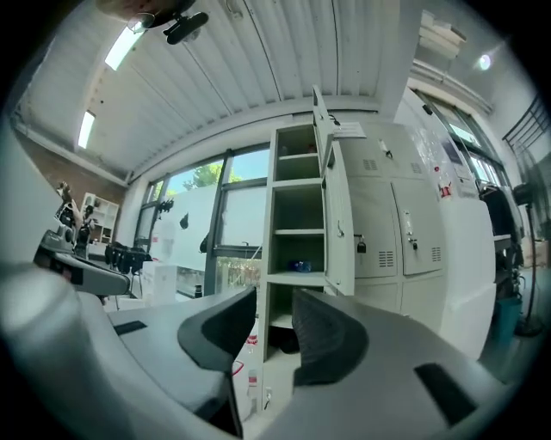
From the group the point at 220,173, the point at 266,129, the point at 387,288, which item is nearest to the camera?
the point at 387,288

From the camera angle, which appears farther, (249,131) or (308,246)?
(249,131)

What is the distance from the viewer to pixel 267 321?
50.7 cm

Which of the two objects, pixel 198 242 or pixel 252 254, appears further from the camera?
pixel 198 242

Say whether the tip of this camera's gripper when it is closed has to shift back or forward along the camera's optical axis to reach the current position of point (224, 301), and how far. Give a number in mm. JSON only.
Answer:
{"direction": "back", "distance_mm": 32}

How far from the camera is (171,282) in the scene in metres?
1.153

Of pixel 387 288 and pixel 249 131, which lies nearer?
pixel 387 288

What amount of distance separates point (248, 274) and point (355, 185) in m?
1.281

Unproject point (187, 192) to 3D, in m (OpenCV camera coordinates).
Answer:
(-1.523, -0.565, 2.007)

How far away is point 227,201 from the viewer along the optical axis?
5.445 ft

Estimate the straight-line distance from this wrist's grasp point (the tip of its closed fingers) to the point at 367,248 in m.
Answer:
0.521

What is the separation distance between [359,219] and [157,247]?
1727 millimetres

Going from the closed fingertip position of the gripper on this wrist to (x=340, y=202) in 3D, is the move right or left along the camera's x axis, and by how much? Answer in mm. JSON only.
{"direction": "right", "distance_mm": 189}

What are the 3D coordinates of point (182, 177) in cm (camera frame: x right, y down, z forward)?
(-180.0, -92.5, 218.8)

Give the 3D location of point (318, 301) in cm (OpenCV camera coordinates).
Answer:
(3.2, 5.5, 8.2)

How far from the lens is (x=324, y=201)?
0.556m

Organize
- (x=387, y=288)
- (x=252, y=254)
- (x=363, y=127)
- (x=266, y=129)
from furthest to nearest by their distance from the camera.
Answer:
(x=266, y=129) > (x=252, y=254) > (x=363, y=127) > (x=387, y=288)

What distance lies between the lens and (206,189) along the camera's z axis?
186.0cm

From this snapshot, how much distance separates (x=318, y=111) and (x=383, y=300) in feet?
3.030

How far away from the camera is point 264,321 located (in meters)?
0.493

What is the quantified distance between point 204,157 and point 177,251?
1639 millimetres

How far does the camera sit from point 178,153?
1907 mm

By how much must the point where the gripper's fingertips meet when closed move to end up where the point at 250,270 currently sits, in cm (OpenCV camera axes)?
(-24.6, 44.6, 125.2)

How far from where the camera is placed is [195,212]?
70.86 inches

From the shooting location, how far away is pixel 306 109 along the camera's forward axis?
1278mm

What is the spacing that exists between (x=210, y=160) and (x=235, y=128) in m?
0.744

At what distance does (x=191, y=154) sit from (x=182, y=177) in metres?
0.574
